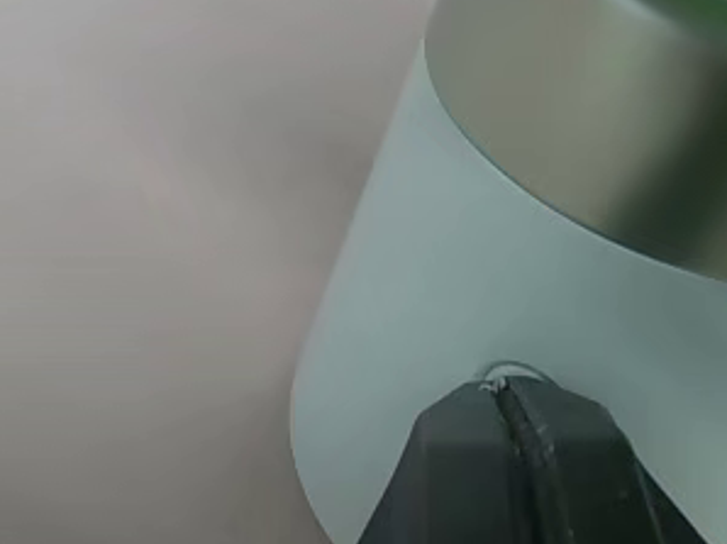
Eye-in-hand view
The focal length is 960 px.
When you look at this picture and think about how far things are from the camera, which would you say is nearer, the spot at pixel <91, 440> or the spot at pixel <542, 428>?
Answer:
The spot at pixel <542, 428>.
Q: distance between the spot at pixel <91, 440> and the spot at pixel <542, 428>?
Answer:
3.3 inches.
Along the viewing direction, how far away is the spot at pixel <450, 306>?
Answer:
4.3 inches.
Compute the depth difference, the spot at pixel <162, 235> minus the spot at pixel <513, 537>.
Answer:
4.6 inches.
Is it the case that the spot at pixel <552, 459> is closer to the camera than the spot at pixel <167, 269>?
Answer:
Yes.
